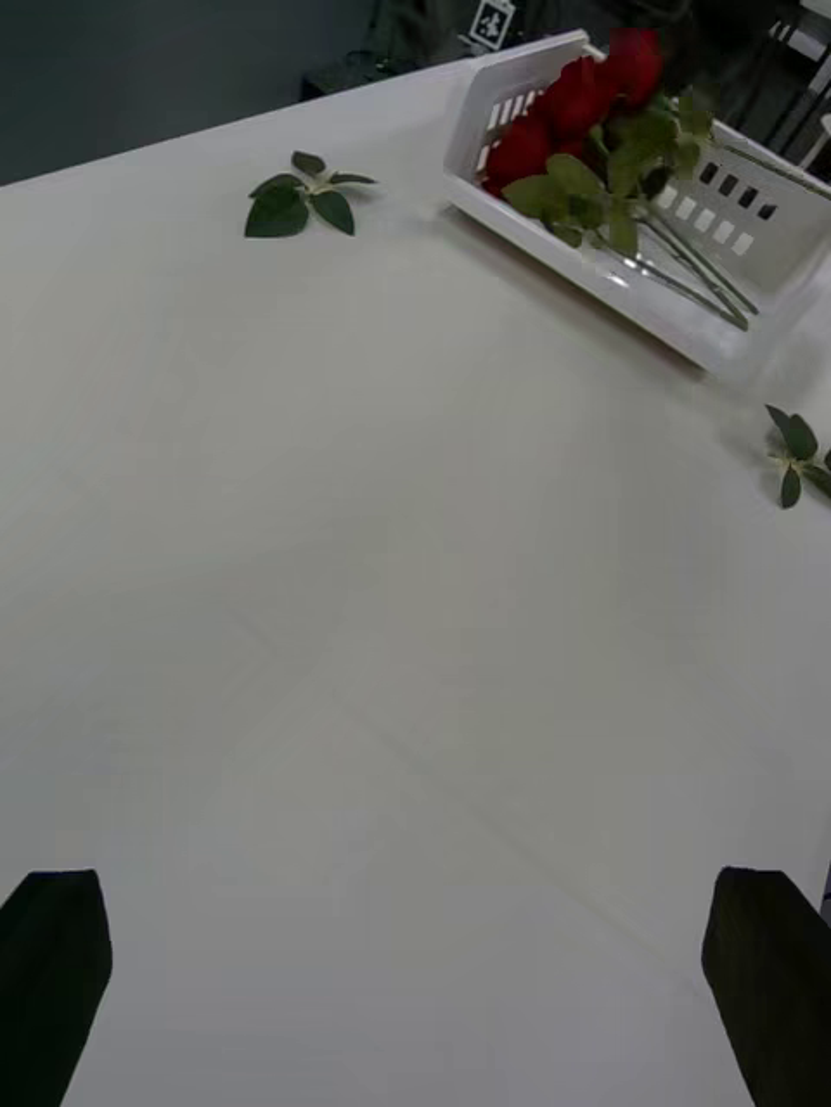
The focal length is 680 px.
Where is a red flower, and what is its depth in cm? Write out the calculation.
Pixel: (580, 94)
Edge pixels: (558, 80), (600, 121)
Apparent span = sqrt((600 - 558)**2 + (121 - 80)**2) = 59 px
Real span ~ 5.6 cm
Distance from the camera = focal length * real span / apparent span = 680 * 5.6 / 59 = 64.5 cm
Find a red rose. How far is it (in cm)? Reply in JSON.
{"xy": [636, 63], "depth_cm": 62.7}
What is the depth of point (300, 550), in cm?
40.0
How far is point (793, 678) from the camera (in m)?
0.448
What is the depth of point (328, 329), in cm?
51.9
